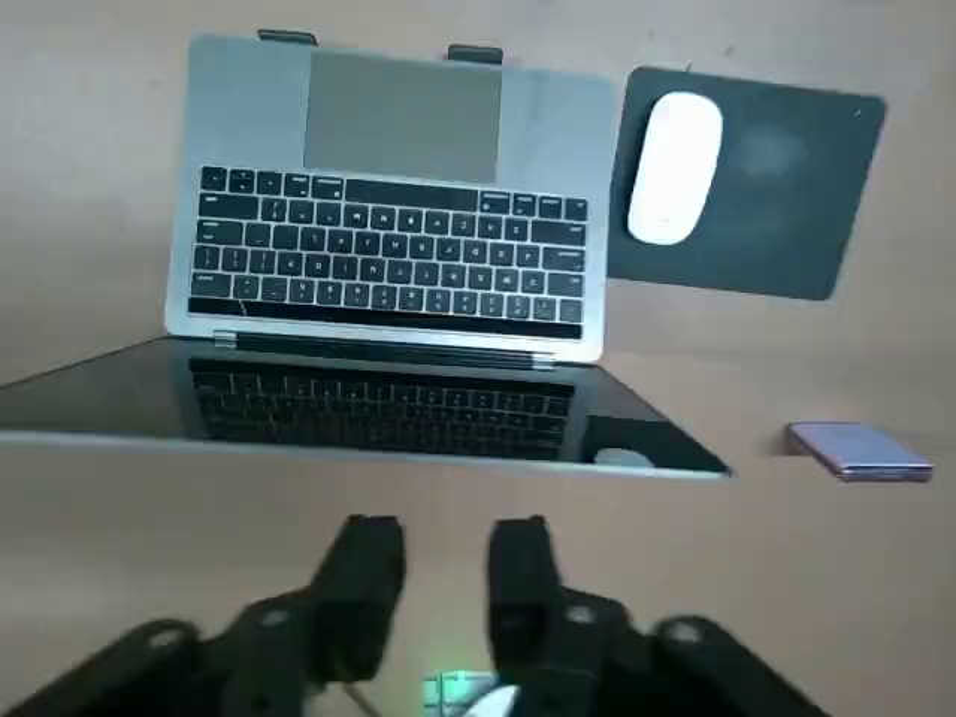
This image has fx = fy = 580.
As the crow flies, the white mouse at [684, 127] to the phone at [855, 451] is 29.5 cm.
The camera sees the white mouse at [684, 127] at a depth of 43.1 cm.
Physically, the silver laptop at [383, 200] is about 30.1 cm in length.
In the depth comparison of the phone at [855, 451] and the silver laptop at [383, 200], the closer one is the silver laptop.
